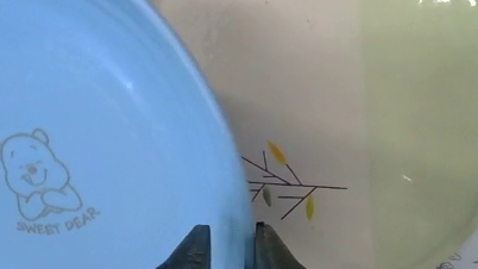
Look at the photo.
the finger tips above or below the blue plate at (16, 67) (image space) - Below.
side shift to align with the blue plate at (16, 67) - 3.0 in to the left.
